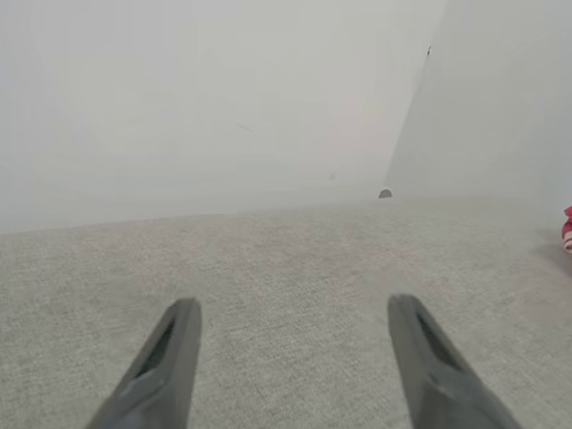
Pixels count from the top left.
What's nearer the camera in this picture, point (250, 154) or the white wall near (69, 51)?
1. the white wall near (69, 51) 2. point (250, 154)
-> 1
